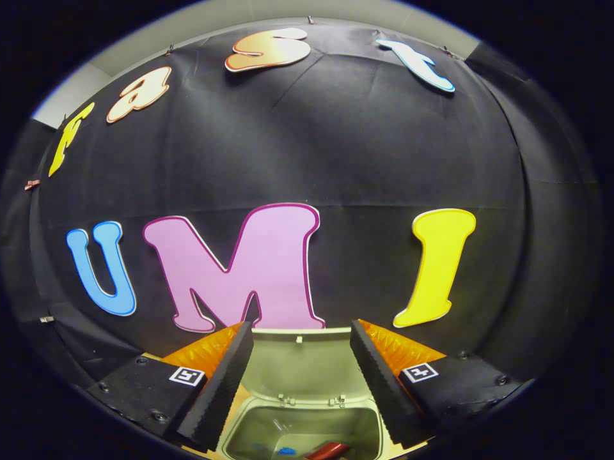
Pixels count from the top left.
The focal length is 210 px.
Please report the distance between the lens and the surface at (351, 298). 343 millimetres
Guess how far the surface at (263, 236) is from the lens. 314 millimetres
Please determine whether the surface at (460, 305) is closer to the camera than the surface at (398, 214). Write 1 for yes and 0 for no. 0
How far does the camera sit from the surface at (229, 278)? 330 millimetres
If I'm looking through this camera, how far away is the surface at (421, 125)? 287 millimetres
